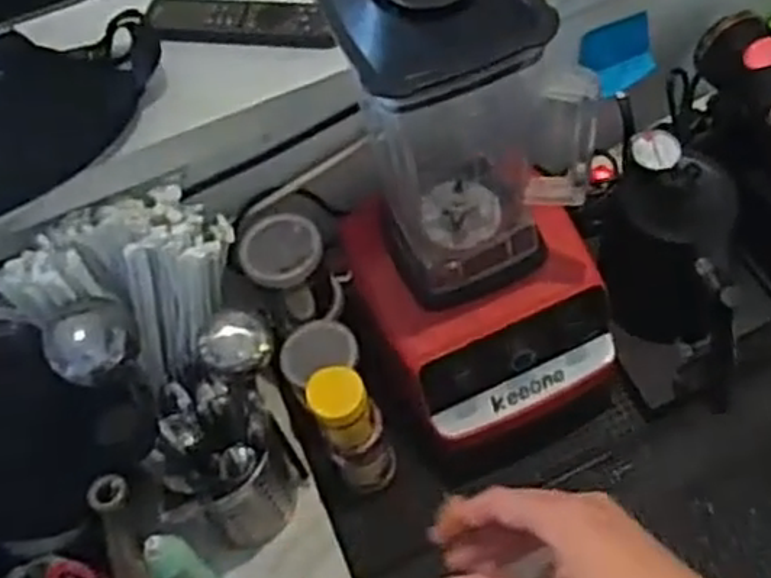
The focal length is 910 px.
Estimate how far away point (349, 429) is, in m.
0.757
